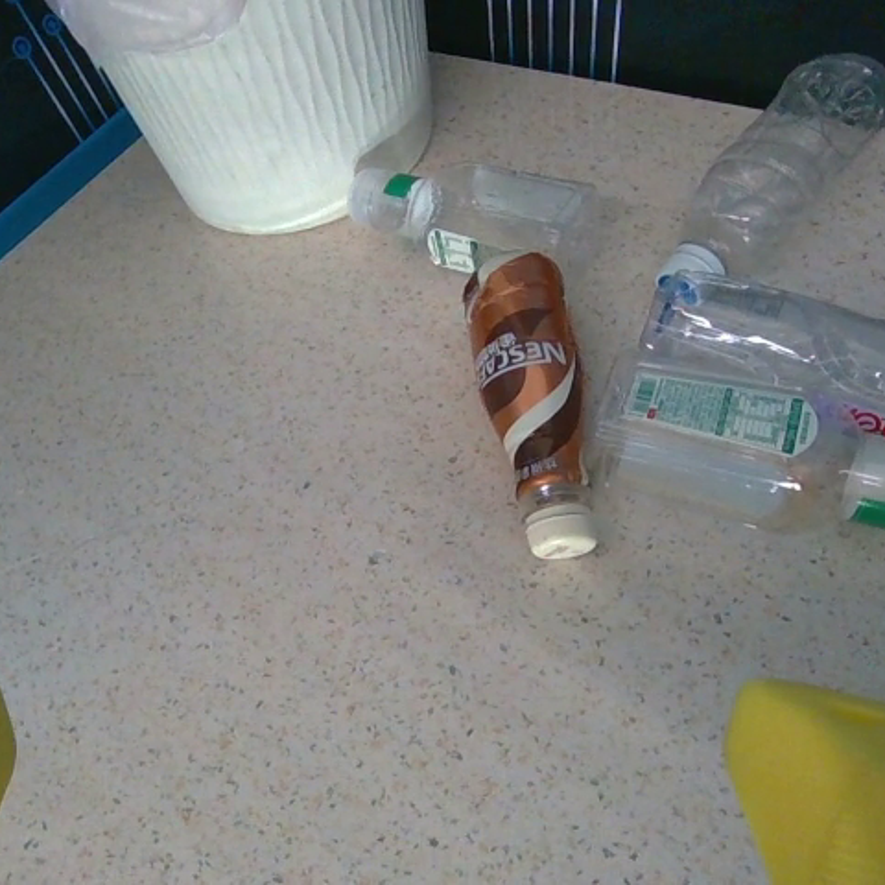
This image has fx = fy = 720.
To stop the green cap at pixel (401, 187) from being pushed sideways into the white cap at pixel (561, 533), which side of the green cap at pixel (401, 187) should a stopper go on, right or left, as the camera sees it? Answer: right
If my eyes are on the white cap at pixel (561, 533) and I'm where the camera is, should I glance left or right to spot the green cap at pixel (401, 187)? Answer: left
